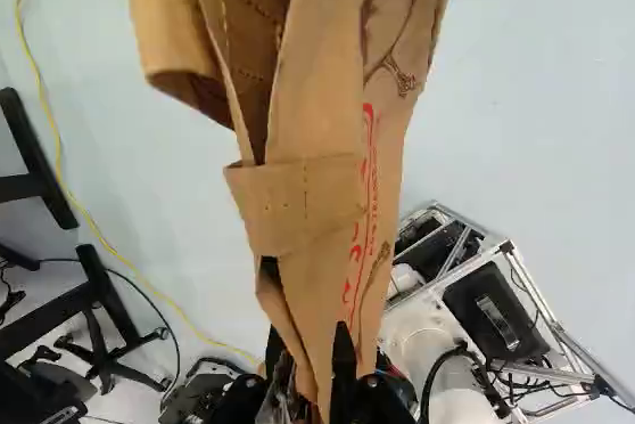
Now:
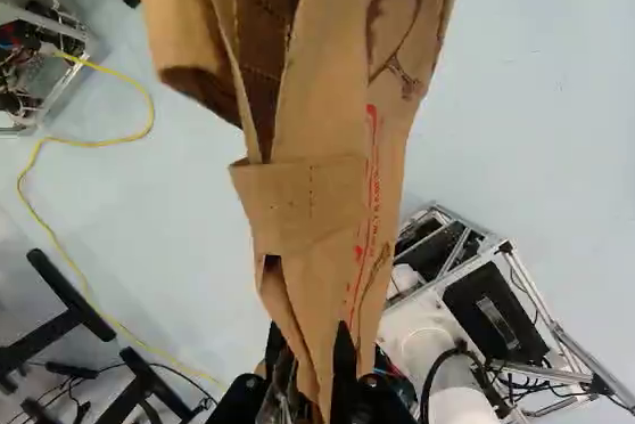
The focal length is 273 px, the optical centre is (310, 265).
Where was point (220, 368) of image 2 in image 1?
[190, 298]
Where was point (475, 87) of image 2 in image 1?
[566, 77]
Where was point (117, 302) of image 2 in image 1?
[93, 186]
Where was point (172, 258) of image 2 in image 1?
[179, 152]
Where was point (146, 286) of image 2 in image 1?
[135, 177]
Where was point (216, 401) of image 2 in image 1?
[173, 334]
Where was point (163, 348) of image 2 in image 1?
[133, 260]
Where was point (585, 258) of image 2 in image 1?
[590, 287]
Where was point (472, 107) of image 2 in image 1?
[557, 98]
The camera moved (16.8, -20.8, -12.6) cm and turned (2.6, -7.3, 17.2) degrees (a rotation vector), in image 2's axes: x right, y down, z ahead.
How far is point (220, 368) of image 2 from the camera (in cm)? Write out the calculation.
In image 1: (190, 298)
Lens distortion: small
Corrected for the turn = (190, 298) rotated by (-2.6, 7.3, -17.2) degrees = (244, 337)
Disparity in y = 337 - 368 = -31 px
Pixels from centre = 337 - 265 = 72 px
Depth = (focal length × move down - pixels from centre × move ahead) / disparity = (273 × (-20.8) - 72 × (-12.6)) / (-31) = (-5678.4 - (-907.2)) / (-31) = -4771.2 / (-31) = 153.9 cm
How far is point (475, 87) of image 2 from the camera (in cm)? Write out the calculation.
In image 1: (566, 77)
Lens distortion: too large to triangulate
Depth ≈ 92.7 cm
